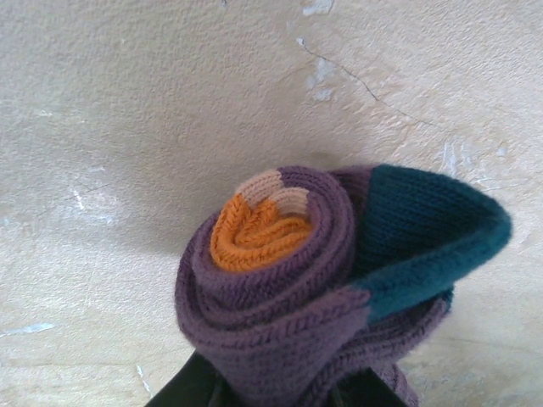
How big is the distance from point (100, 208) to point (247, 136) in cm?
4.7

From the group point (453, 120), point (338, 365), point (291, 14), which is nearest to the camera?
point (338, 365)

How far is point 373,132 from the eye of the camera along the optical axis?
0.100 metres

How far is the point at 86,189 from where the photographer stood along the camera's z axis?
9.1cm

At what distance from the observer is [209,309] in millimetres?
67

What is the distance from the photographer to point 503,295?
14.7cm

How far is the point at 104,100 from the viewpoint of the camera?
82 mm

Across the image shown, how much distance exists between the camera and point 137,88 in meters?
0.082

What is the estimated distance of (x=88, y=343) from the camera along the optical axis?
115mm

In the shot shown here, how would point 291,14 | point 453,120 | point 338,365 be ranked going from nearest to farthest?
point 338,365 < point 291,14 < point 453,120

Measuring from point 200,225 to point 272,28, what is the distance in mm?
59

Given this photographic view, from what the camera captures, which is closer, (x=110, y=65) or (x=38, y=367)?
(x=110, y=65)

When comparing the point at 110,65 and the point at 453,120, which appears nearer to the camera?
the point at 110,65

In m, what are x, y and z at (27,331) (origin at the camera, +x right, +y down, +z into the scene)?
(-0.079, 0.043, 0.108)

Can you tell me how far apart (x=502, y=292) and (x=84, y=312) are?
0.556ft

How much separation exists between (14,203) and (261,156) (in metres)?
0.069

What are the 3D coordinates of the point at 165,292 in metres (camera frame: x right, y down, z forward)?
(-0.035, 0.031, 0.111)

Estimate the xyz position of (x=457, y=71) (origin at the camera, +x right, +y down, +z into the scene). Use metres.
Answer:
(0.056, -0.038, 0.096)

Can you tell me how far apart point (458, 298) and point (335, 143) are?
0.314 ft

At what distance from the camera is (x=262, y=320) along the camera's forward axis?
0.061 meters

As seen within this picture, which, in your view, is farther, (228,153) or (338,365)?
(228,153)

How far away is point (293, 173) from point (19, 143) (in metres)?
0.070

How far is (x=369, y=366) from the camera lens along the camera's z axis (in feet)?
0.203
